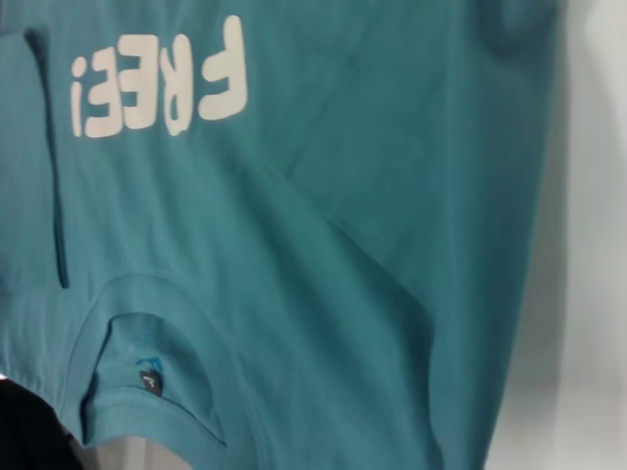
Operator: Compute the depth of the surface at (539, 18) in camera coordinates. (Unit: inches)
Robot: 7.7
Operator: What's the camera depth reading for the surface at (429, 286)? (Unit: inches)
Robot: 8.8
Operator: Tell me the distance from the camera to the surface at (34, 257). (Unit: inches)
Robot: 17.0
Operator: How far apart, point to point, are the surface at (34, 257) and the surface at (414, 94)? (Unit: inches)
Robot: 12.8
